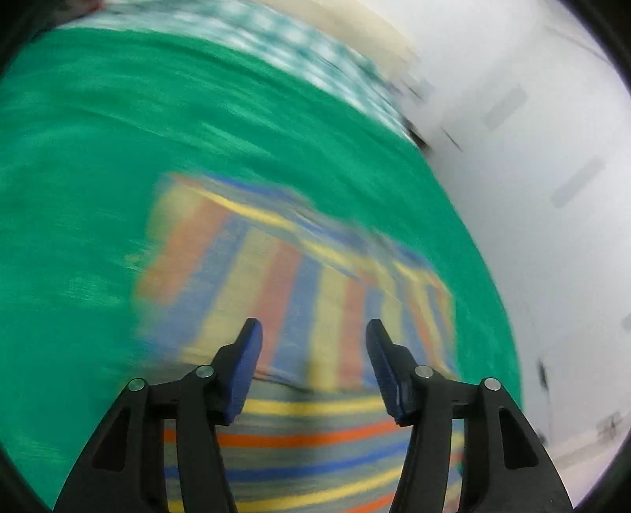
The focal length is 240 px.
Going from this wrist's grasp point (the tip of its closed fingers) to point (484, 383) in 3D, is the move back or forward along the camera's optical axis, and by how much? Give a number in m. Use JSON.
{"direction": "back", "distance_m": 0.068}

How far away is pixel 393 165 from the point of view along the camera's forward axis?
547 mm

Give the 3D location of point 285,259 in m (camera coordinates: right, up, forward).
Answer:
(-0.026, 0.002, 0.214)

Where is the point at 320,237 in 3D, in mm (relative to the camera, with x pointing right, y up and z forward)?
(6, 25, 254)

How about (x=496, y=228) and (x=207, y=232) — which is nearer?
(x=207, y=232)

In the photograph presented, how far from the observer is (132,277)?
0.131 metres

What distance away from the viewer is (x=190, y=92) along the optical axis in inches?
10.43

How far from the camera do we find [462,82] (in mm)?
1247

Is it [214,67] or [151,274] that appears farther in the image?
[214,67]

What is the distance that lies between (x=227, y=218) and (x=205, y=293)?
0.241 feet

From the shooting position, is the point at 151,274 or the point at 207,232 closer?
the point at 151,274

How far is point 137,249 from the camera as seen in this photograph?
0.141m

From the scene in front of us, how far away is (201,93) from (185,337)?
352mm

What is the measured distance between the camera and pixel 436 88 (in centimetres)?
134.6

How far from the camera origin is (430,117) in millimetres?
1573

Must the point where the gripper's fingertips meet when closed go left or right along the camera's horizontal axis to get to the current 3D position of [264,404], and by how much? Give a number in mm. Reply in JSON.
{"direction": "left", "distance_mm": 33}

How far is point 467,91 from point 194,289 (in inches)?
88.32

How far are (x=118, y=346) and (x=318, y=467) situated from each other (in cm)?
16.2

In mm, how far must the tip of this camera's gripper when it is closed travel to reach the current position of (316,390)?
75

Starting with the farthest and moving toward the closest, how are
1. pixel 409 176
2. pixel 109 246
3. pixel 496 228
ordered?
pixel 496 228
pixel 409 176
pixel 109 246

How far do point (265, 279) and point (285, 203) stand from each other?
9.5 cm

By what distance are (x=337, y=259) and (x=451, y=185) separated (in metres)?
1.638

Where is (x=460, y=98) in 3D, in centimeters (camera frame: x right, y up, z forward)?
(119.0, 132.7, 137.2)

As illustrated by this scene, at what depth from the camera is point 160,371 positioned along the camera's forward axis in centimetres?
11.5

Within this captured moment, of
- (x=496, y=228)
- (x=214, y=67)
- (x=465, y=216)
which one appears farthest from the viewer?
(x=465, y=216)

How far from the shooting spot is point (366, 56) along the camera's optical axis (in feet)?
3.174

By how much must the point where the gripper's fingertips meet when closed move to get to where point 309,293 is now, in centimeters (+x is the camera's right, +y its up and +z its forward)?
(-0.4, 0.6, 8.2)
